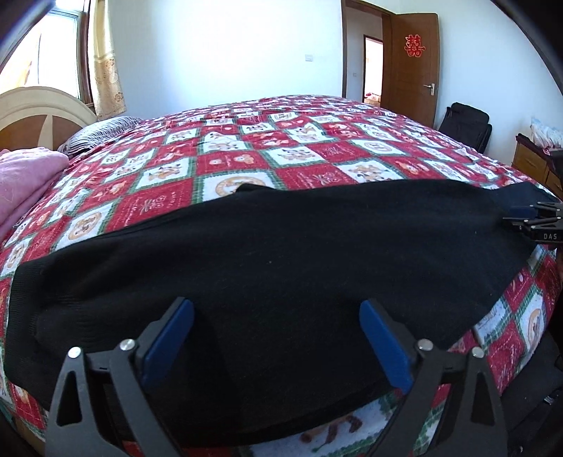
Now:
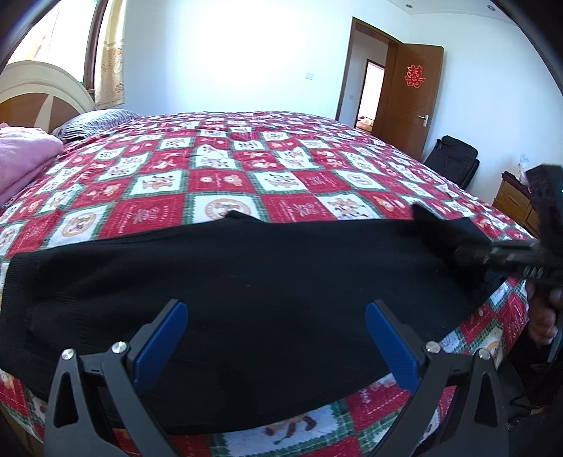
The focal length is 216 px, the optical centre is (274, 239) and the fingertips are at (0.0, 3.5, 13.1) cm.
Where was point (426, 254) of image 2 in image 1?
[463, 214]
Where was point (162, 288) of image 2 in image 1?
[169, 277]
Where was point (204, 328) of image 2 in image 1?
[219, 317]
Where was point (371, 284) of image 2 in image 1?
[407, 250]
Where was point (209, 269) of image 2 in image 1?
[222, 248]
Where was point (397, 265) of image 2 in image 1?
[434, 227]
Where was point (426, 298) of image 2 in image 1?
[469, 263]
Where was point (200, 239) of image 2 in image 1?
[208, 217]
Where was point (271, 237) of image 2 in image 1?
[288, 206]
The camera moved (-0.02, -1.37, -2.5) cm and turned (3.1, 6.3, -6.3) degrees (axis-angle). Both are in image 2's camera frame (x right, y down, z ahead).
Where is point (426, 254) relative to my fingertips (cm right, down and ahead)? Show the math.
Match in image 1: (463, 214)
Lens distortion: too large to triangulate
Estimated depth ≈ 21.5 cm
Right of the camera ≈ 18.5 cm
Down from the camera ≈ 1.8 cm
From the fingertips = (right, down, depth) − fingertips = (18.5, 1.8, 21.5) − (0.0, 3.5, 13.1) = (18.5, -1.7, 8.4) cm
Would the fingertips close on that exact spot? no
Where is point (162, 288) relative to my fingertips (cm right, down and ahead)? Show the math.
Match in image 1: (169, 277)
Lens distortion: too large to triangulate
Estimated depth ≈ 13.7 cm
Right of the camera ≈ -8.1 cm
Down from the camera ≈ 3.5 cm
From the fingertips = (right, down, depth) − fingertips = (-8.1, 3.5, 13.7) − (0.0, 3.5, 13.1) = (-8.1, 0.0, 0.6) cm
Would the fingertips close on that exact spot? no
